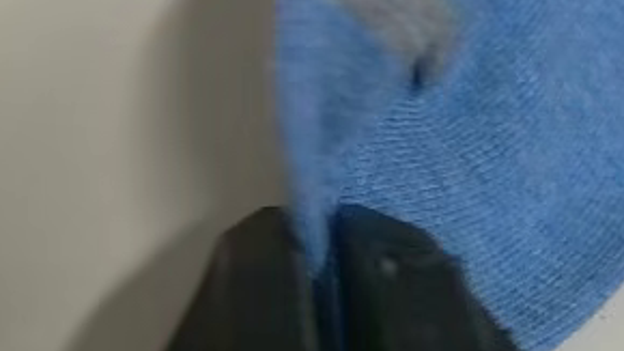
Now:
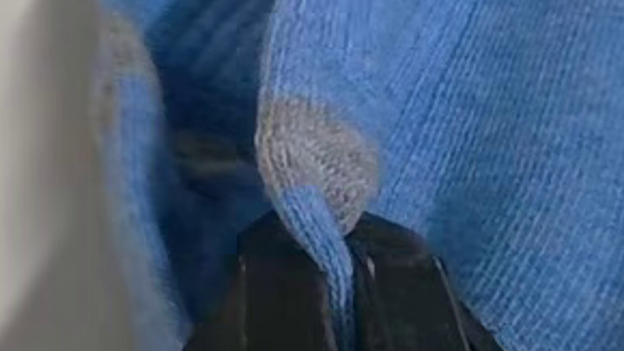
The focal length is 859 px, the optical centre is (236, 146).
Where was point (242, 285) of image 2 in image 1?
on the gripper
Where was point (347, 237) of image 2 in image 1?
on the gripper
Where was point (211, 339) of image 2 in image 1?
on the gripper
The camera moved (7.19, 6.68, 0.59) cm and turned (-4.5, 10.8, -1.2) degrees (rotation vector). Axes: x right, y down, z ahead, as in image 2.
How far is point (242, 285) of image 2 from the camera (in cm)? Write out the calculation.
In image 1: it moves with the camera, so can't triangulate
Estimated depth ≈ 7.4 cm
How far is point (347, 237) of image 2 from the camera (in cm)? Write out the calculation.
In image 1: it moves with the camera, so can't triangulate
Estimated depth ≈ 8.0 cm
